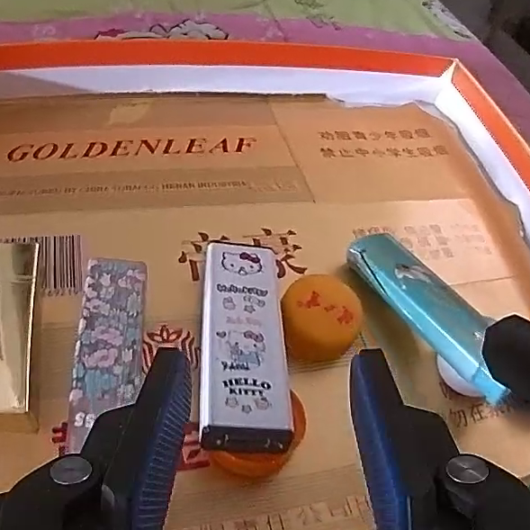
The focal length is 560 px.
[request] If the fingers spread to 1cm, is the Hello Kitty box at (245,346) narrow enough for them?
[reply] no
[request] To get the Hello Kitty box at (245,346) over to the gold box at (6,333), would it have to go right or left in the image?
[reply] left
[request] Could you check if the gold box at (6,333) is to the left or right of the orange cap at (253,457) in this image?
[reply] left
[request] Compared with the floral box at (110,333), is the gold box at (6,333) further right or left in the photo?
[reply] left
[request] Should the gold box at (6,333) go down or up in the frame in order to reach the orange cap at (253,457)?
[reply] down
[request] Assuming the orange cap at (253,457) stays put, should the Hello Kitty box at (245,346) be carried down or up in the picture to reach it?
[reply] down
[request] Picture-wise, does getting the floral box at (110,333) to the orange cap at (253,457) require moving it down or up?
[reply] down
